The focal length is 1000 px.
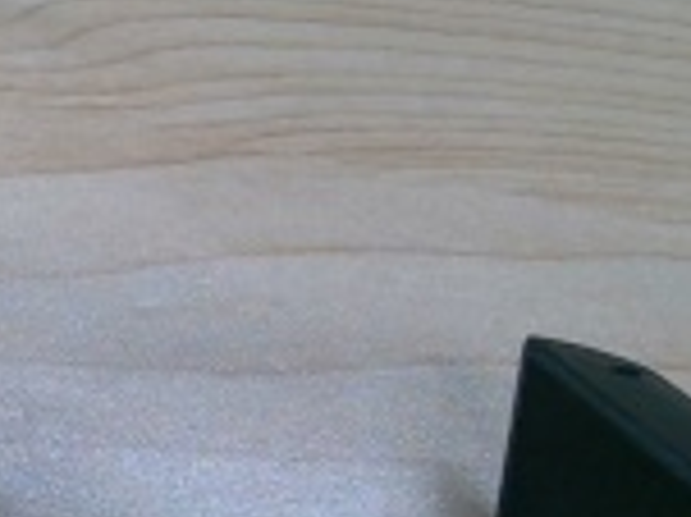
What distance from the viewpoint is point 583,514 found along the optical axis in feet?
0.276

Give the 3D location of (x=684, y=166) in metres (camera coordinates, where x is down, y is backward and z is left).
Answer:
(-0.012, -0.146, -0.044)

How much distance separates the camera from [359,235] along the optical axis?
0.426 feet

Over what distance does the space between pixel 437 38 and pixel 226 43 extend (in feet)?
0.100

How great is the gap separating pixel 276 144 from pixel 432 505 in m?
0.053

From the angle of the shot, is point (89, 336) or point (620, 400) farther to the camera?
point (89, 336)

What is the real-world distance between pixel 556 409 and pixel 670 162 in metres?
0.068

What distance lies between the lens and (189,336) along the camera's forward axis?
0.383 feet

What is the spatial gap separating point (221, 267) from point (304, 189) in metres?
0.017

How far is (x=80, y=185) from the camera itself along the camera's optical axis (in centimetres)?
12.7

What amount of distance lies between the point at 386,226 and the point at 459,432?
0.029 meters

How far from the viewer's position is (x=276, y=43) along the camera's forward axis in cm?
14.8

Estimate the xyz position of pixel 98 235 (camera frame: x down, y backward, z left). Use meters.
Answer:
(-0.003, -0.123, 0.031)

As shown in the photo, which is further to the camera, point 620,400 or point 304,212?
point 304,212

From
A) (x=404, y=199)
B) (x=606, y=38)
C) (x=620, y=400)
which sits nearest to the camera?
(x=620, y=400)

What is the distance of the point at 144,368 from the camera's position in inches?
4.45

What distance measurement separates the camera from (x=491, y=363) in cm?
12.3

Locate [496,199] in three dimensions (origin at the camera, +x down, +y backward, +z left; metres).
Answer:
(-0.007, -0.137, -0.019)

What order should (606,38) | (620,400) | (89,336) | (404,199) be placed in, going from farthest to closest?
(606,38) > (404,199) > (89,336) > (620,400)

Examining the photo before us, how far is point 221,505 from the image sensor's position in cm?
10.5

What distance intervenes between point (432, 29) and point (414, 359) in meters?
0.056

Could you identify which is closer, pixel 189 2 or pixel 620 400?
pixel 620 400

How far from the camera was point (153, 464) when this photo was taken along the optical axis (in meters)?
0.107
